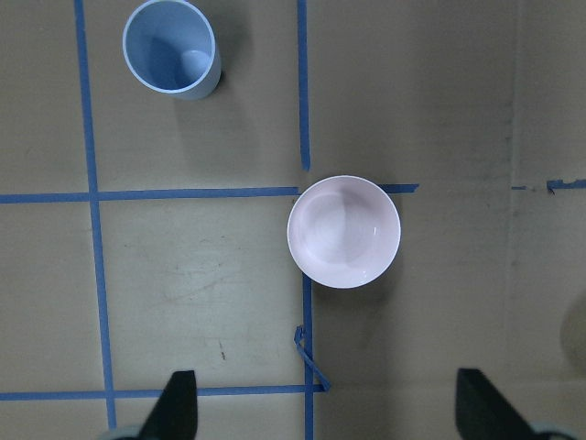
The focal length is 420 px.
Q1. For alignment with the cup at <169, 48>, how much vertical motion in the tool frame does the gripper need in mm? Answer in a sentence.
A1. Seen from the wrist camera, the cup at <169, 48> sits off the gripper axis vertically, at 207 millimeters up.

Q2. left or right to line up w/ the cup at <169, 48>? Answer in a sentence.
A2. With respect to the fingers, the cup at <169, 48> is located on the left.

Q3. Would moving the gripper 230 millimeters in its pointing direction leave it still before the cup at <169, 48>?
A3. yes

